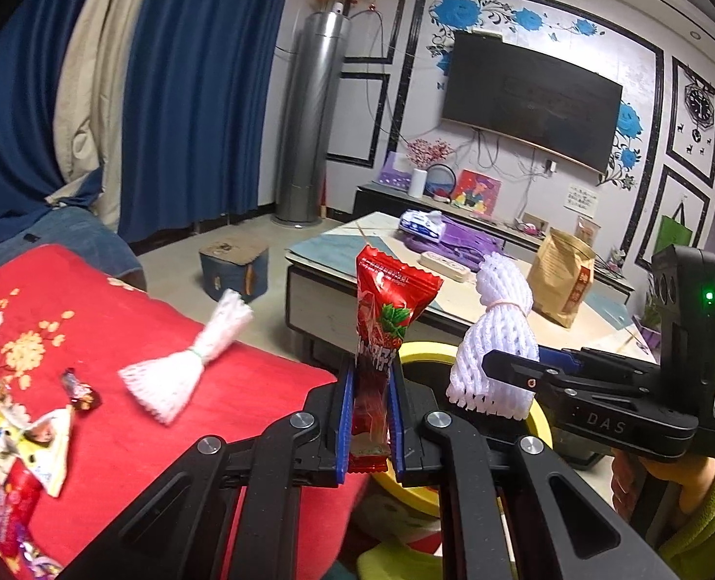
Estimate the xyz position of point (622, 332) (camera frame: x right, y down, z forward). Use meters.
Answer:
(0.943, 0.150, 0.749)

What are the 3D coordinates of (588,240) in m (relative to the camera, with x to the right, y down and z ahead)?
(1.613, -0.355, 1.618)

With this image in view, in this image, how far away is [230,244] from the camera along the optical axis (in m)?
1.30

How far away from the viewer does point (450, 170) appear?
6.433 feet

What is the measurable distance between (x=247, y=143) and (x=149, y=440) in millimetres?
2159

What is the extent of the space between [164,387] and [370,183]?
2.08m

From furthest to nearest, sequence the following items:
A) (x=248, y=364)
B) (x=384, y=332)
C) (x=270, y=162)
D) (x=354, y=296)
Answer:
(x=270, y=162)
(x=354, y=296)
(x=248, y=364)
(x=384, y=332)

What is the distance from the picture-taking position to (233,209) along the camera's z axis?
2.07 m

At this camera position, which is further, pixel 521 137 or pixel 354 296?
pixel 521 137

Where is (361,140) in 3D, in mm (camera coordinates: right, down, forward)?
(23, -1207, 2201)

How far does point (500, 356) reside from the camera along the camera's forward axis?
0.546 ft

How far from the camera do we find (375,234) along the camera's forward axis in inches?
43.85

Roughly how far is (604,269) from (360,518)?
199.6 centimetres

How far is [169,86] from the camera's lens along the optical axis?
3.844 ft

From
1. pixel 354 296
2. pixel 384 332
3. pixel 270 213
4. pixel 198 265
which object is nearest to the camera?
pixel 384 332

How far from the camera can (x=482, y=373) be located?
176mm

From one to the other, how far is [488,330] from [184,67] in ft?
6.64

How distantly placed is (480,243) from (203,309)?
1198mm

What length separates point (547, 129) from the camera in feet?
4.87

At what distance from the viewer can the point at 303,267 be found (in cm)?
84.1

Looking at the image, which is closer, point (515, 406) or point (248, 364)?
point (515, 406)

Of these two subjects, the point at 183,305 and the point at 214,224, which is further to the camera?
the point at 214,224

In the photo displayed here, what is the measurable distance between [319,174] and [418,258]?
1.61 metres
